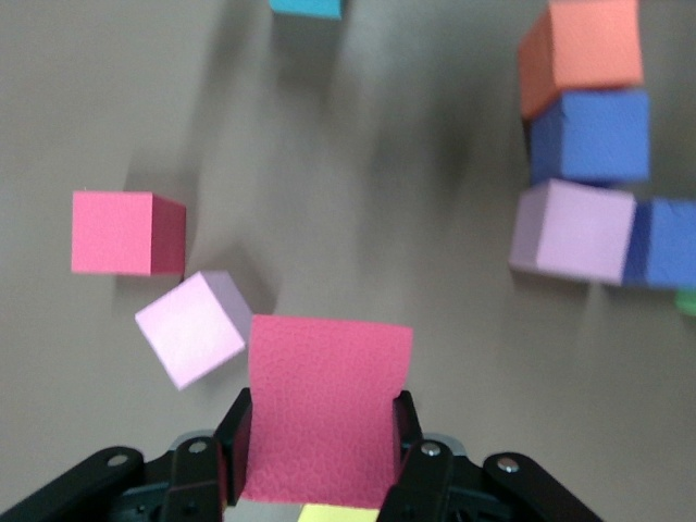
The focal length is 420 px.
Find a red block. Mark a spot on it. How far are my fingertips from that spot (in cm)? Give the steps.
Where the fingertips would meet: pixel (324, 425), depth ≈ 16.4 cm
Red block: pixel (325, 413), depth ≈ 14.5 cm
Ahead = object depth - fingertip depth = 14.5 - 16.4 = -1.9 cm
Right of the fingertips ≈ 0.2 cm
Down from the fingertips ≈ -1.1 cm
Straight-line distance = √(ahead² + right² + down²) = √((-1.9)² + 0.2² + (-1.1)²) = 2.2 cm
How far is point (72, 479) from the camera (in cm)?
9.9
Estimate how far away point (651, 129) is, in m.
0.348
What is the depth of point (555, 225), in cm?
29.2
